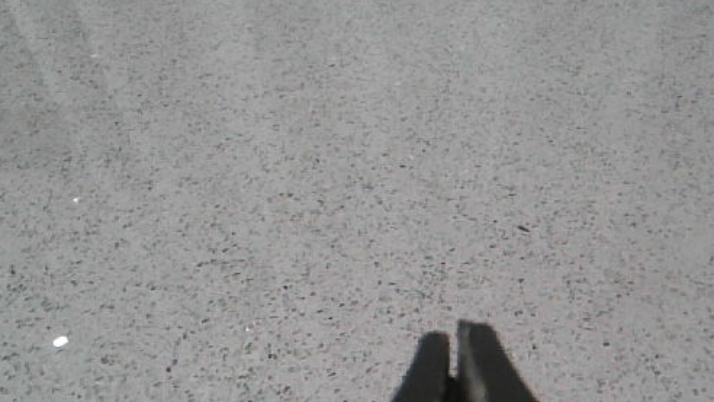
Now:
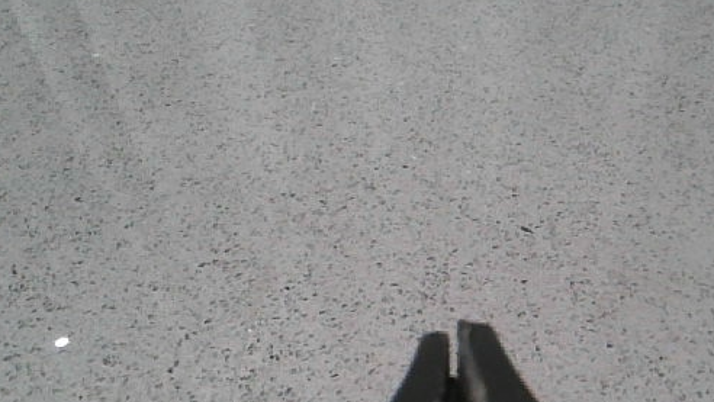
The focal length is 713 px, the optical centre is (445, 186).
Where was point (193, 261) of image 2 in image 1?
[191, 261]
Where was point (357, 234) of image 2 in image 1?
[355, 233]
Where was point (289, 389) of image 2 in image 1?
[287, 388]
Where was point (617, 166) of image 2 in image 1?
[614, 165]
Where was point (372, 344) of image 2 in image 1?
[369, 343]
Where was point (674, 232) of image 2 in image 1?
[670, 231]
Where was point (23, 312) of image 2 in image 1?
[22, 312]
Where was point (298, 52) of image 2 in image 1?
[295, 53]
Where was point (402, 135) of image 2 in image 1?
[400, 135]
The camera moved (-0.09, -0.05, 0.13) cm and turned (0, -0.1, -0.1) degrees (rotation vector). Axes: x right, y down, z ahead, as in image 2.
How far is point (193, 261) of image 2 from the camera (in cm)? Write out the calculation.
Match in image 1: (191, 261)
Lens distortion: small
Without the rotation = (191, 261) rotated by (0, 0.1, 0.1) degrees = (192, 261)
Disparity in x = 192 - 193 = -1 px, too small to triangulate
Estimated depth ≈ 34.0 cm
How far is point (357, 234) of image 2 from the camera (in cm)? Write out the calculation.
Match in image 1: (355, 233)
Lens distortion: small
Without the rotation = (355, 233) rotated by (0, 0.1, 0.1) degrees = (356, 233)
Disparity in x = 356 - 357 = -1 px, too small to triangulate
Estimated depth ≈ 35.2 cm
